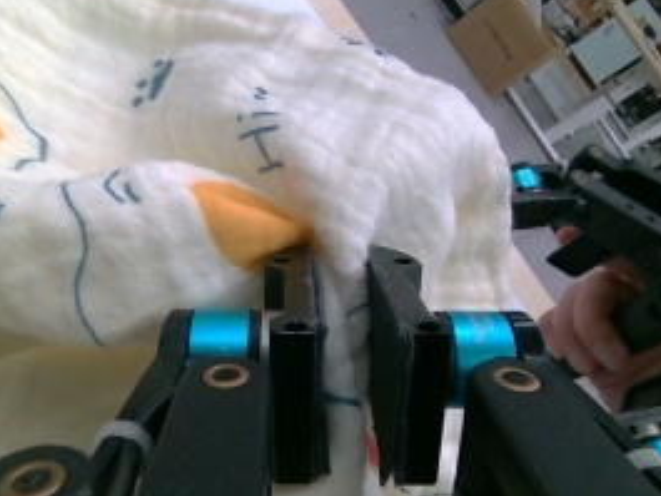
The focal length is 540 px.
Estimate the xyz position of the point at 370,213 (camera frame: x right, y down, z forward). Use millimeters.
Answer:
(8, -7, 113)

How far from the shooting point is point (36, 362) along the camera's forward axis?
110mm

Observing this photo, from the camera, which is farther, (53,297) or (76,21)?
(76,21)

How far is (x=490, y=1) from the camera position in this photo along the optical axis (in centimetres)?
283.6

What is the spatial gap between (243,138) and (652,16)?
16.035 ft

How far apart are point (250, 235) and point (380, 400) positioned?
3.8cm

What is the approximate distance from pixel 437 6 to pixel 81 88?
3.356 metres

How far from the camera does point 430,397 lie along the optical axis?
0.080 metres

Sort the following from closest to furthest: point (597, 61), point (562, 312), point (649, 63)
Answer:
point (562, 312) → point (649, 63) → point (597, 61)

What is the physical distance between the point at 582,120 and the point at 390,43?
1680mm

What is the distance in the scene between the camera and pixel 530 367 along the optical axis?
7.4 cm

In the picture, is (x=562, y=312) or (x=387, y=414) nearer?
(x=387, y=414)

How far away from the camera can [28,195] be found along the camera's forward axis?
0.091 metres

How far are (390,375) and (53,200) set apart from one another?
0.212 ft

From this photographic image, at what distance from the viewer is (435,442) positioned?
8.2 cm

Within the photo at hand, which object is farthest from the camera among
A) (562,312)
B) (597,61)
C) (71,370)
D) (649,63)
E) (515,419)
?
(597,61)

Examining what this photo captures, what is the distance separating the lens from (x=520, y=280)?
0.422 metres

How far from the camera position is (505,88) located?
2.959 metres

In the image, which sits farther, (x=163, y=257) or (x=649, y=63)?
(x=649, y=63)

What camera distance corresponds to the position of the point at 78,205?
0.092m

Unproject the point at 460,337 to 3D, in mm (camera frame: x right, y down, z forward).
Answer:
(19, 13, 82)

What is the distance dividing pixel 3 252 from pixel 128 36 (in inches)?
4.71

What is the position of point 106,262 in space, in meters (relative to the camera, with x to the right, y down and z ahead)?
(-0.039, 0.003, 0.091)
